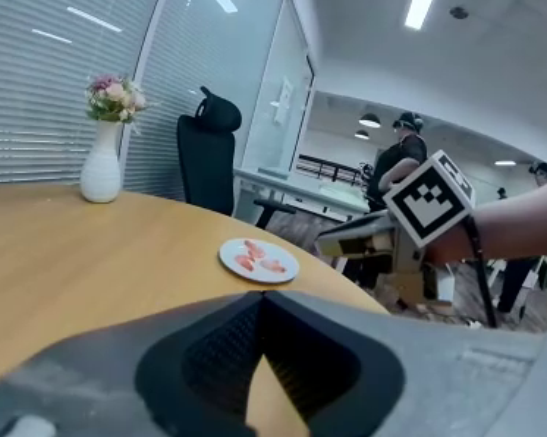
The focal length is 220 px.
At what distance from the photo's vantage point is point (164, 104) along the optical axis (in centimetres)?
80.1

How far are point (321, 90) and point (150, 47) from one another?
10.547 ft

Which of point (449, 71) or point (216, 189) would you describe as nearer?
point (216, 189)

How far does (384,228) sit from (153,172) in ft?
3.16

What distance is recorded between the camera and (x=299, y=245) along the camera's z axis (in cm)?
249.1

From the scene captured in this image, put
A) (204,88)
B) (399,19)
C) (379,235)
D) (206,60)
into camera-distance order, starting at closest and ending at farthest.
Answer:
(379,235) < (204,88) < (206,60) < (399,19)

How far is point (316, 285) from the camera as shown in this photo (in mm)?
411

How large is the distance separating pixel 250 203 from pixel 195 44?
1.31 meters

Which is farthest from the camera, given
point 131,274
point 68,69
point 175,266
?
point 68,69

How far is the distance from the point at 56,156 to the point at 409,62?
4.25 m

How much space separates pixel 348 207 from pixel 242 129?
0.93 metres

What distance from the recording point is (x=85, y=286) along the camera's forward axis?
23.0 cm

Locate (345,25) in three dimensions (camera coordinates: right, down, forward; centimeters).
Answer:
(128.2, -311.6, 275.1)

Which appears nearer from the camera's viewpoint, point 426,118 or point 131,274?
point 131,274

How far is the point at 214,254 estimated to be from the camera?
41.8 cm

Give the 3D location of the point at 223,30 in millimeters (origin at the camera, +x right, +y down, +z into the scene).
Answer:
(-257, -1008, 906)

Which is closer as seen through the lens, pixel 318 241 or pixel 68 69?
pixel 318 241

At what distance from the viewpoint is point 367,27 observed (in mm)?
2663

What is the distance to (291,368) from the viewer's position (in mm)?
94

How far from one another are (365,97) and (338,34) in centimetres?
120.4

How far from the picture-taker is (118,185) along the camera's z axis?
488 mm

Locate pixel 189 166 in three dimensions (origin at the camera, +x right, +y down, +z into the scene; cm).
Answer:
(-32.7, -19.8, 81.0)

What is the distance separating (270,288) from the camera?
0.37m
